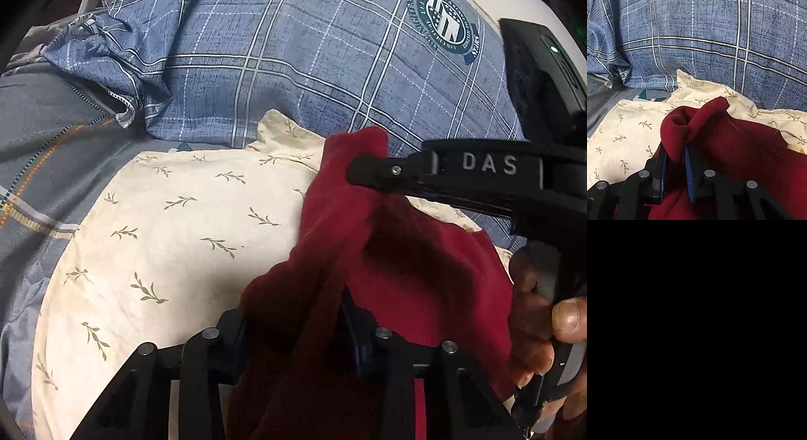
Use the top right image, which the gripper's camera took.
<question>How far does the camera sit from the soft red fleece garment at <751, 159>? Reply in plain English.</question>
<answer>By my estimate, the soft red fleece garment at <751, 159> is 0.133 m from the camera.</answer>
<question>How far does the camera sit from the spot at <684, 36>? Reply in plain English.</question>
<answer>By my estimate, the spot at <684, 36> is 0.203 m from the camera.</answer>
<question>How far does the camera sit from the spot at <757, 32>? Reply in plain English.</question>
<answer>By my estimate, the spot at <757, 32> is 0.164 m from the camera.</answer>
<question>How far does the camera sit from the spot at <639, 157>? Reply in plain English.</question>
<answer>By my estimate, the spot at <639, 157> is 0.167 m from the camera.</answer>
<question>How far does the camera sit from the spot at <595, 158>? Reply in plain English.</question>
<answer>By my estimate, the spot at <595, 158> is 0.163 m from the camera.</answer>
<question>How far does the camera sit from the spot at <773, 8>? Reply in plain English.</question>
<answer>By my estimate, the spot at <773, 8> is 0.137 m from the camera.</answer>
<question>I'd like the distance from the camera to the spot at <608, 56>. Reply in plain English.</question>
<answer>The spot at <608, 56> has a depth from the camera of 0.244 m.</answer>
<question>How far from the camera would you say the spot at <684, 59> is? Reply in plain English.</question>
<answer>Relative to the camera, the spot at <684, 59> sits at a depth of 0.226 m.</answer>
